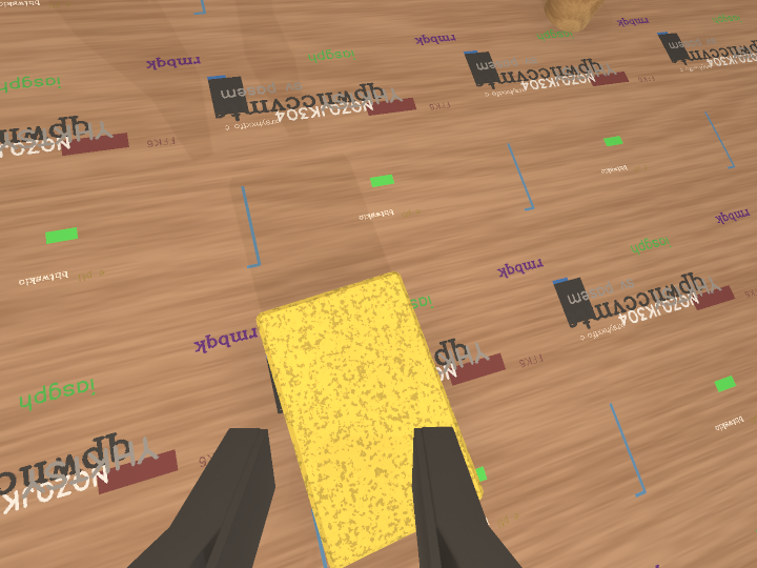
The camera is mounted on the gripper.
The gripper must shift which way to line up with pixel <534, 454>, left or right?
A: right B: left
A: right
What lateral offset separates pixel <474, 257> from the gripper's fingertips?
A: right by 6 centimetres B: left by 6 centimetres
A: right by 6 centimetres
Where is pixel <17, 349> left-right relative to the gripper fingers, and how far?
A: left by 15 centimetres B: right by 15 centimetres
A: left by 15 centimetres
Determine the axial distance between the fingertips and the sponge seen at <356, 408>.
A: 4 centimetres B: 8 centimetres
A: 4 centimetres
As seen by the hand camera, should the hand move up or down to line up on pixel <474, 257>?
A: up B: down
A: up
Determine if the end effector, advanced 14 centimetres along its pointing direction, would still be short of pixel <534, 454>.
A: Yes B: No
B: No
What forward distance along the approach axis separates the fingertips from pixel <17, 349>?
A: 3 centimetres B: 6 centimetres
B: 6 centimetres
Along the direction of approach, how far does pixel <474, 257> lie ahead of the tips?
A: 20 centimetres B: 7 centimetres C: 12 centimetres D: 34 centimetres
C: 12 centimetres
